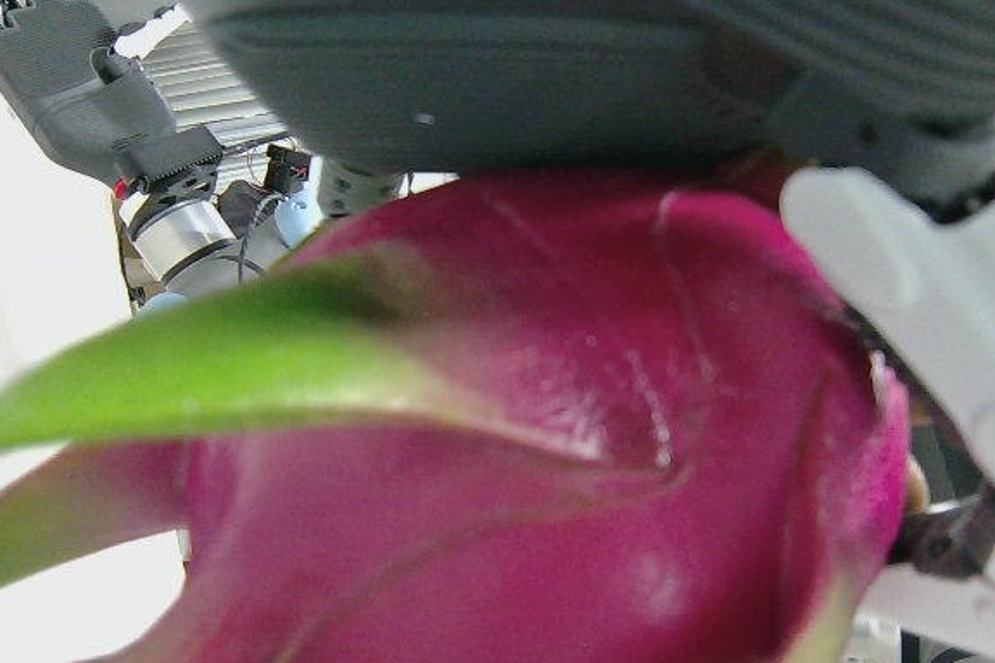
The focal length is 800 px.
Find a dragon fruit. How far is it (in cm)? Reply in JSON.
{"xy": [531, 472], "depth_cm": 8.6}
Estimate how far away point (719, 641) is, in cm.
9.2
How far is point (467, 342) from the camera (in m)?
0.09
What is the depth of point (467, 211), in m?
0.10
